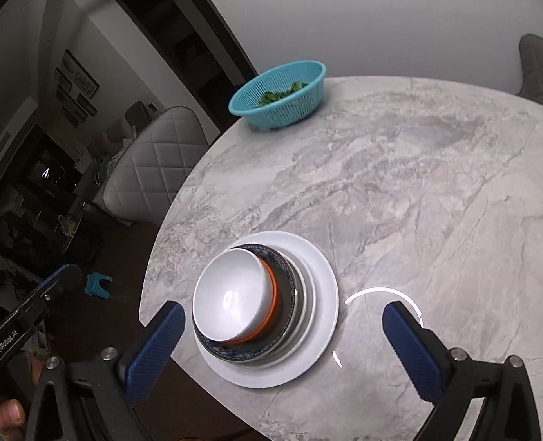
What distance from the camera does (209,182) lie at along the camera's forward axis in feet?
1.822

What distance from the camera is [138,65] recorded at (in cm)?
145.5

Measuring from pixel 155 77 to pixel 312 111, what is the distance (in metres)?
1.840

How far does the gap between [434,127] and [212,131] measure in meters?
2.230

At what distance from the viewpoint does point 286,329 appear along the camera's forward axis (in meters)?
0.234

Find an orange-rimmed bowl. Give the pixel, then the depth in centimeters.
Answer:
(272, 304), 23.4 centimeters

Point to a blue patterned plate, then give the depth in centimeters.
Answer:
(286, 275), 26.0 centimeters

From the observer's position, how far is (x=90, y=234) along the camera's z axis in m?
2.636

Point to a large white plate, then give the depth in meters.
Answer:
(321, 315), 0.261 meters

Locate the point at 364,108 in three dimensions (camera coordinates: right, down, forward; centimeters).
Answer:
(20.1, -25.1, 46.1)

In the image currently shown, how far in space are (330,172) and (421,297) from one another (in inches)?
9.96

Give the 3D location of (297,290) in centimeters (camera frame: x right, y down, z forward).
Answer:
(2.8, 7.6, 25.1)

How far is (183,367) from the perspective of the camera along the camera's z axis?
31.8 cm

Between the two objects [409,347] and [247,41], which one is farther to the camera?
[247,41]

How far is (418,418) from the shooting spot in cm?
15.4

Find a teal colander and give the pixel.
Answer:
(277, 97)

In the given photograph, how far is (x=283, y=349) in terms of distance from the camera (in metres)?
0.240

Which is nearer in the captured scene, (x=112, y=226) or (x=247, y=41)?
(x=247, y=41)

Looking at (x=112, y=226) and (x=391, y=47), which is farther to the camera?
(x=112, y=226)

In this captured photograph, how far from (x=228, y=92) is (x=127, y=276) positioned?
2.688m

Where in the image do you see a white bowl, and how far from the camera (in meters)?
(231,295), 0.288 meters

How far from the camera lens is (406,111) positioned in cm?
40.5
